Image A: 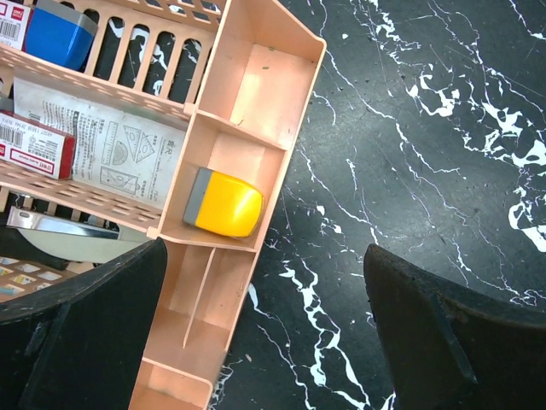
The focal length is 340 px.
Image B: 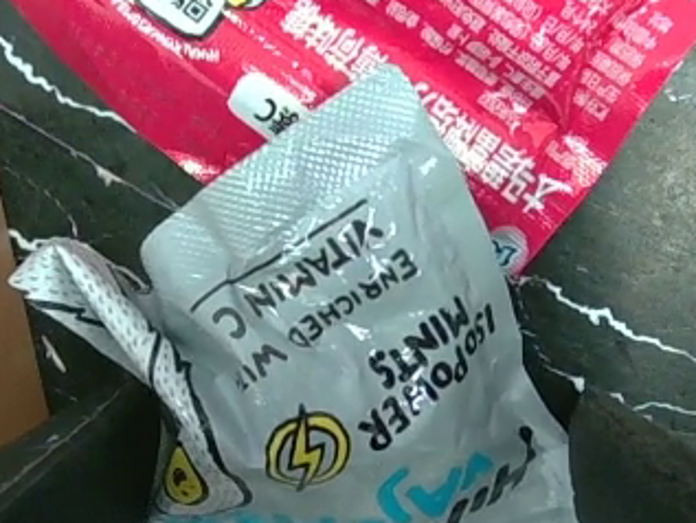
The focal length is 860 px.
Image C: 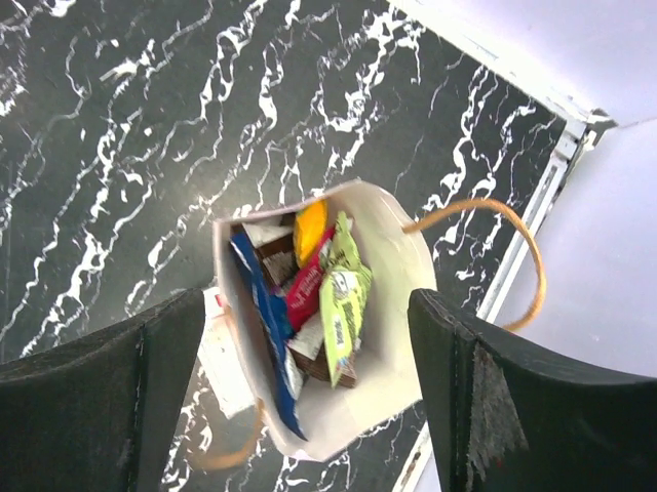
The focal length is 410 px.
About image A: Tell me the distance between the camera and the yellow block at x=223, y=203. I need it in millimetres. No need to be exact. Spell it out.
Two hundred forty-one millimetres
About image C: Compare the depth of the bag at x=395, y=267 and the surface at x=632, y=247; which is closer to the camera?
The bag at x=395, y=267
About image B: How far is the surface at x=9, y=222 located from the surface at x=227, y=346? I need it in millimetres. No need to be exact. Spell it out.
Fifty-eight millimetres
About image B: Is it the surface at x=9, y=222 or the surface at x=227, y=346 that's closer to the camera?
The surface at x=227, y=346
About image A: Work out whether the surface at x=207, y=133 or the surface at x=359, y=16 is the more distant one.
The surface at x=359, y=16
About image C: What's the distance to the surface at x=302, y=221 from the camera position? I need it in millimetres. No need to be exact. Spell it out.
Three hundred twelve millimetres
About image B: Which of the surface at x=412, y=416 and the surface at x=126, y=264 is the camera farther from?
The surface at x=126, y=264
